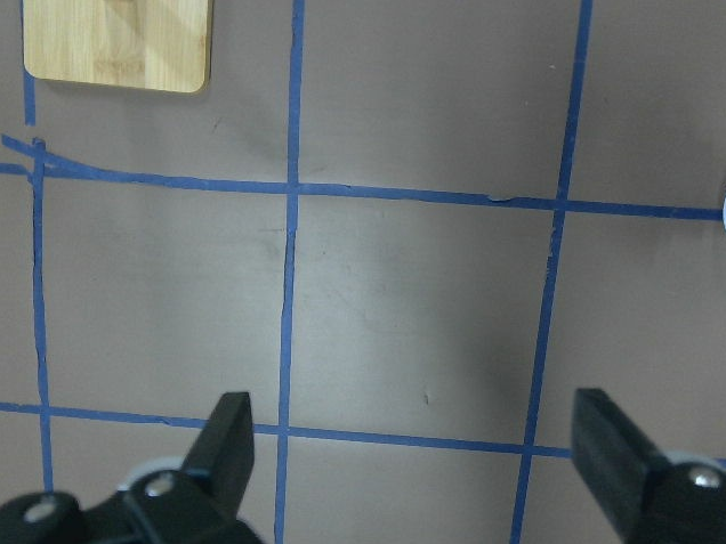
Input: Where along the depth axis is pixel column 370, row 406, counting from the camera? Measure in cm.
Output: 51.3 cm
Input: How far is pixel column 577, row 45 away from pixel column 370, row 406? Measure in cm.
Output: 36.9 cm
Input: what is distance of pixel column 390, row 157 to the camera
Measure in cm.
Output: 46.7 cm
Input: Now find how far pixel column 390, row 157 is from pixel column 540, row 392. Measure in cm.
Output: 26.0 cm
Input: From where this photo was taken, how far away is pixel column 480, row 113? Measure in cm.
Output: 45.6 cm
Input: Is pixel column 264, row 48 less than 80 cm away from where the picture was taken?
Output: yep
